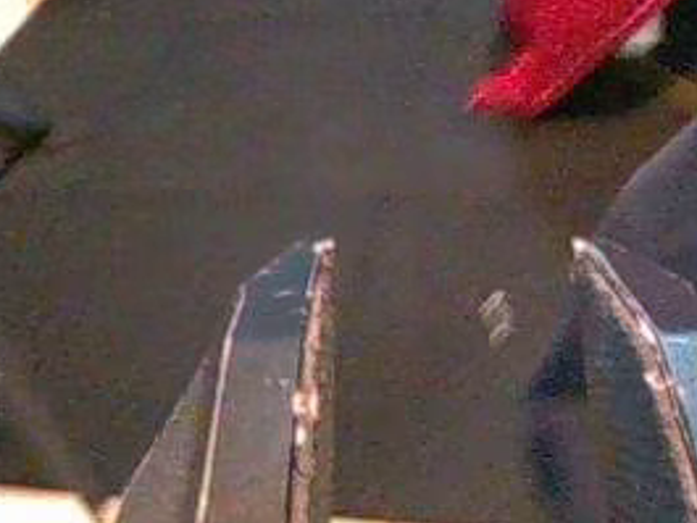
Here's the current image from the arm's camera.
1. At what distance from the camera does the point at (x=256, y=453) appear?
8.1 cm
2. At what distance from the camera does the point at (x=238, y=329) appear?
9.5 cm
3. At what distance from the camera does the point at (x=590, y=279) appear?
10.7 cm
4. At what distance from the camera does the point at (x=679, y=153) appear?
25.4 cm
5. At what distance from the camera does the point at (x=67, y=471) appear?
78.4 cm
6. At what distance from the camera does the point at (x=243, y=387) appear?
8.6 cm
